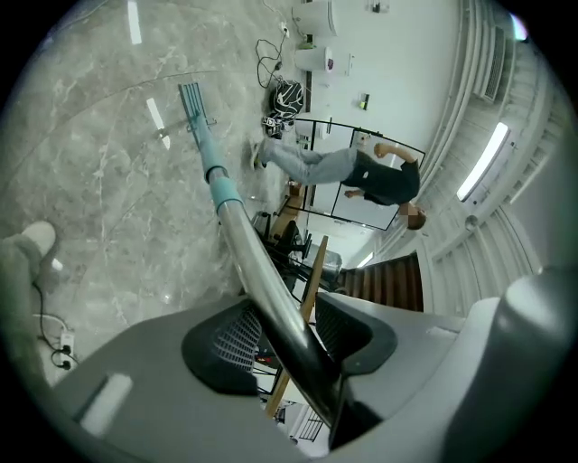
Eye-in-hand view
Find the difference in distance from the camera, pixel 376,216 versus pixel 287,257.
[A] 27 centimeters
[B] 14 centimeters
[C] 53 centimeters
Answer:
C
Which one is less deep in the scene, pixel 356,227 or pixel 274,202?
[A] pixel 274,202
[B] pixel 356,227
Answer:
A
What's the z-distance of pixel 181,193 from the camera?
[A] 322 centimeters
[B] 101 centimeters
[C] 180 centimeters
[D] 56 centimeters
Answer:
D
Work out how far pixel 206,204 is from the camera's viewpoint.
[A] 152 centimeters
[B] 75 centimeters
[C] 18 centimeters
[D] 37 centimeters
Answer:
B
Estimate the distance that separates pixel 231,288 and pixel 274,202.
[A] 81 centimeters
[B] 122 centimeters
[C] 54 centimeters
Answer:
B
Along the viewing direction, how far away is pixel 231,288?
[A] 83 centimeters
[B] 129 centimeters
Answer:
B
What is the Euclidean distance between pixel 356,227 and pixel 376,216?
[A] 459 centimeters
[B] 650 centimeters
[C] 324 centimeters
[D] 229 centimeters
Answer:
D
